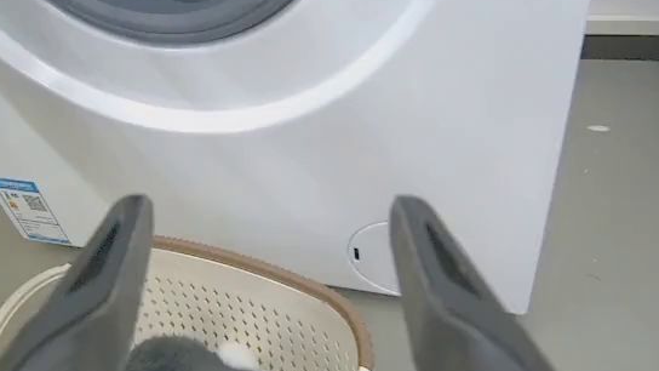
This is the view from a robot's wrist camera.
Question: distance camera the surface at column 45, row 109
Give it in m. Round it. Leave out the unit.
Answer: 0.55

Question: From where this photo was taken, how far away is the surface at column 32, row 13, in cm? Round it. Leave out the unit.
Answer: 50

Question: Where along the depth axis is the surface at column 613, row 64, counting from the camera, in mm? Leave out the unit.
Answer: 936

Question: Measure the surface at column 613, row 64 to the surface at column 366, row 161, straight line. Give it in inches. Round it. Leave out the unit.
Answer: 24

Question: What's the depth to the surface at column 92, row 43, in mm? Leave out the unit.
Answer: 504

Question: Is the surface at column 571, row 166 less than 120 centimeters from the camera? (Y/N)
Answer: Y

